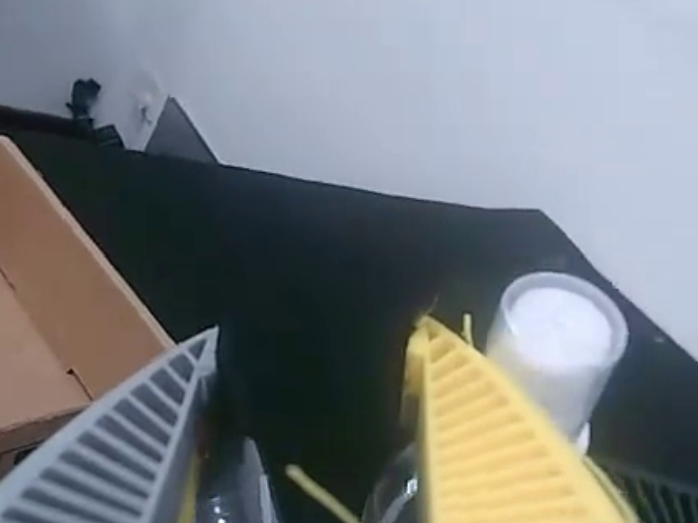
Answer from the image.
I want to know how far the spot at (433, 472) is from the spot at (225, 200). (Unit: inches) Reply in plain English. A straight line from the spot at (433, 472) to the spot at (225, 200) would be 17.1 inches long.
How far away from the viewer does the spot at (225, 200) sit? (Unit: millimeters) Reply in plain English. The spot at (225, 200) has a depth from the camera of 515 millimeters.
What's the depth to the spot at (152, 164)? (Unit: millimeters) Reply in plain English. Along the camera's viewing axis, the spot at (152, 164) is 510 millimeters out.
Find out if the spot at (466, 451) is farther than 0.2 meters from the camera No
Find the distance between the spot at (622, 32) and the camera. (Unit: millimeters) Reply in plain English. The spot at (622, 32) lies at roughly 705 millimeters from the camera.
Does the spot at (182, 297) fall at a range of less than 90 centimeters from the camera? Yes
